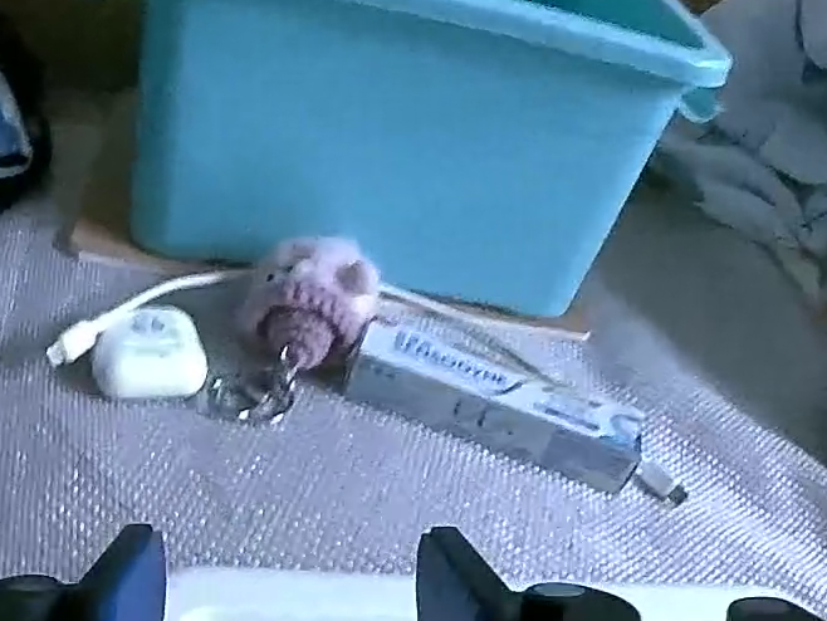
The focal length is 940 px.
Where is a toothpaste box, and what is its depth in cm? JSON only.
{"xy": [415, 375], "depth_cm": 36.1}
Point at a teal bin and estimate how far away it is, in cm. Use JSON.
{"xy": [443, 86], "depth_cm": 36.5}
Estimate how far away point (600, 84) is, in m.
0.362
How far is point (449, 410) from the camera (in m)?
0.363
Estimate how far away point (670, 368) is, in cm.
44.2
